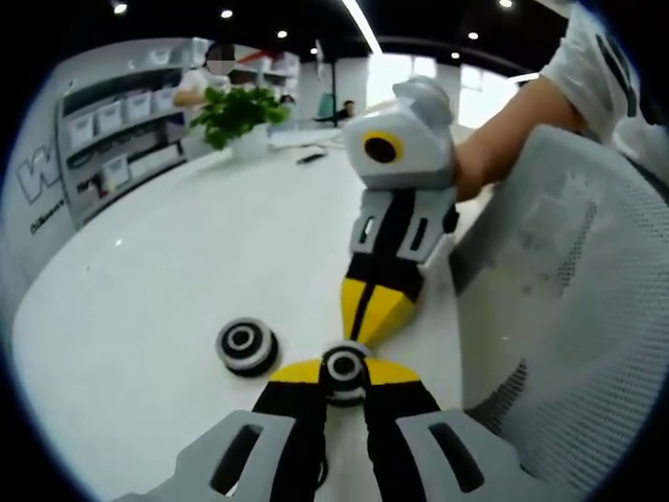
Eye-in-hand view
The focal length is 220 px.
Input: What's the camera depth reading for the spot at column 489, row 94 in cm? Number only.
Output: 300.5
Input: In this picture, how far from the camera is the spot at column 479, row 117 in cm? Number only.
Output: 341.7
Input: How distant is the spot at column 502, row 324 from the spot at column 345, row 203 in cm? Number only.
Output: 27.6
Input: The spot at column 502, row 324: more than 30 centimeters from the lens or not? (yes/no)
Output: No
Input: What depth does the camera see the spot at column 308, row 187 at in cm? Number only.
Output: 41.0
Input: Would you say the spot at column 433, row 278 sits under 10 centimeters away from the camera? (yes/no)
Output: No
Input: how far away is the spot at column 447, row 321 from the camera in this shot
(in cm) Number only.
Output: 16.5
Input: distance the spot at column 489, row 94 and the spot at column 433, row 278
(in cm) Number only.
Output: 549.1
